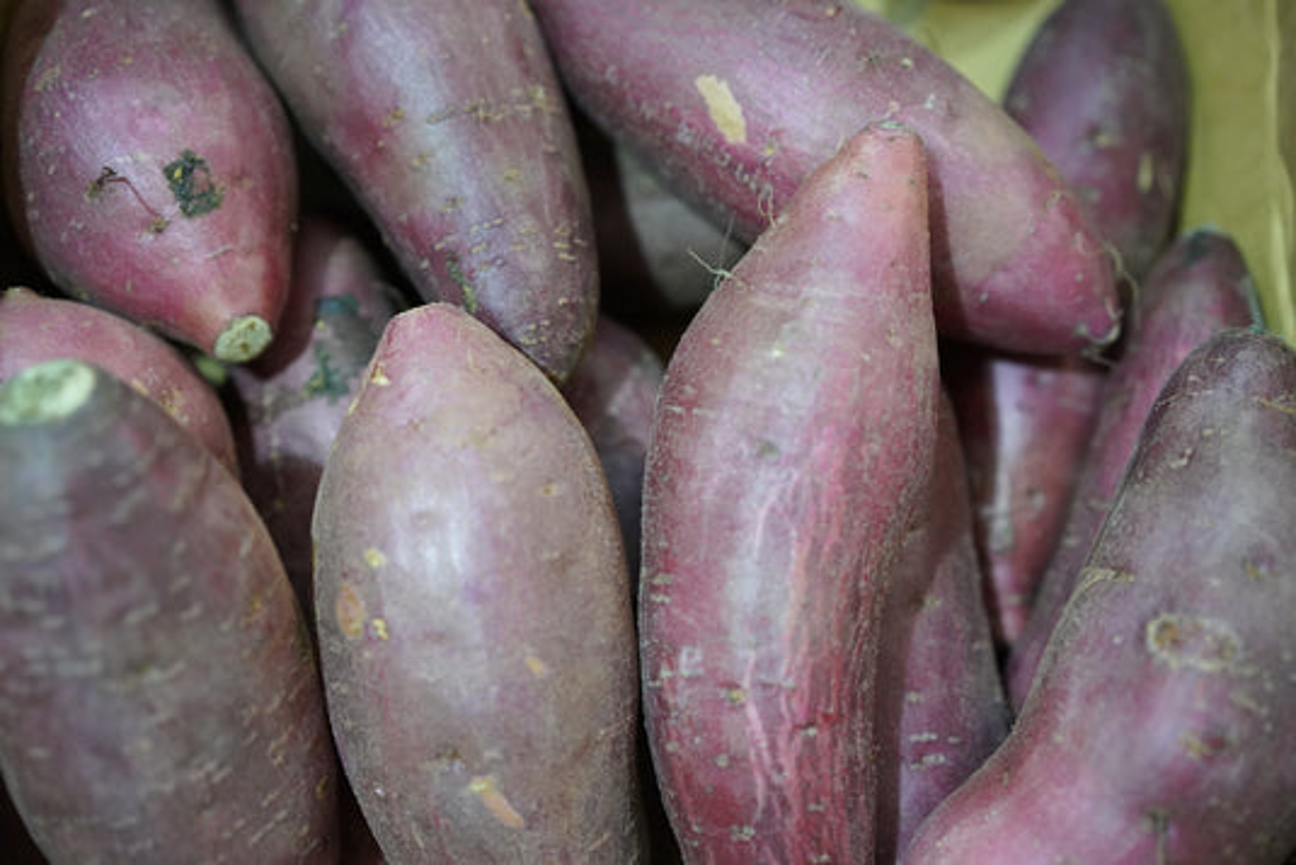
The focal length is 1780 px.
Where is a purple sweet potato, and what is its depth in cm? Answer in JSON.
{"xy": [478, 609], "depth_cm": 34.6}
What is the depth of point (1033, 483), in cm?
46.9
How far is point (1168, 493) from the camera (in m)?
0.372
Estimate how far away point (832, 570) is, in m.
0.360
